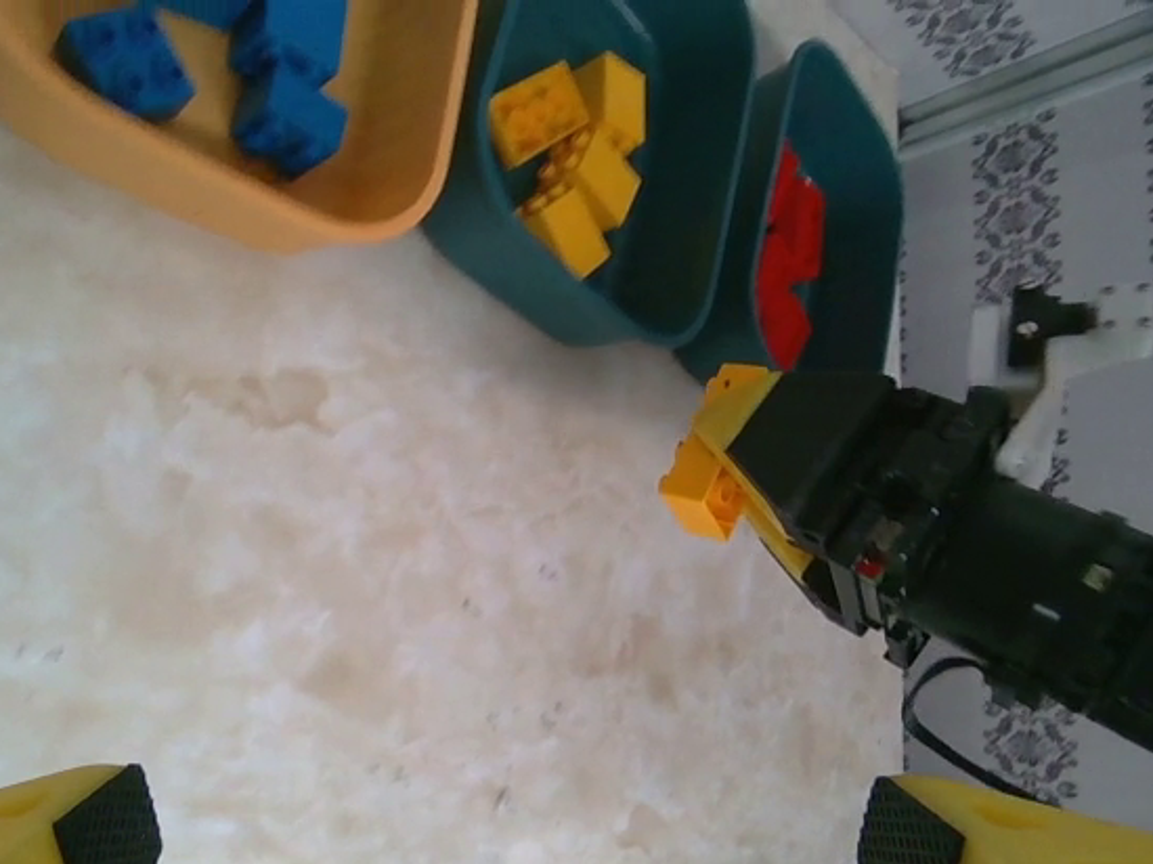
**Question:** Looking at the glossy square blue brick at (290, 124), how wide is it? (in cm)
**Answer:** about 3.9 cm

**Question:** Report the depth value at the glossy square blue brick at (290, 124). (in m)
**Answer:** about 0.303 m

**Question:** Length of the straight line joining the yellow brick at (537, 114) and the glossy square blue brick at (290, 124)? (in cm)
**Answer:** about 15.0 cm

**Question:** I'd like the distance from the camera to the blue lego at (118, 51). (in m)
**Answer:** about 0.272 m

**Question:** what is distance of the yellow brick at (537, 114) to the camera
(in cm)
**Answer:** about 40.6 cm

